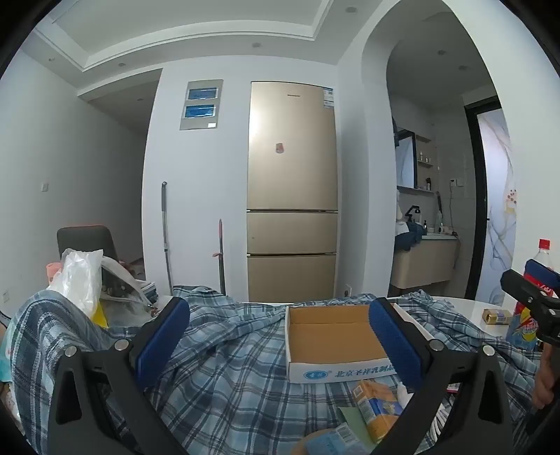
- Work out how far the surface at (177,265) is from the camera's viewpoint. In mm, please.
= 1639
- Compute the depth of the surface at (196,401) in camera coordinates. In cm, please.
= 19.3
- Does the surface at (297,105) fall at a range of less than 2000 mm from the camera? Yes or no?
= Yes
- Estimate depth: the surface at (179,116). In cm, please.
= 149.2
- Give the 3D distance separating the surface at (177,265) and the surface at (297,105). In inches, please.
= 58.8
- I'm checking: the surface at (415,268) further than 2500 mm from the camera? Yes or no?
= No
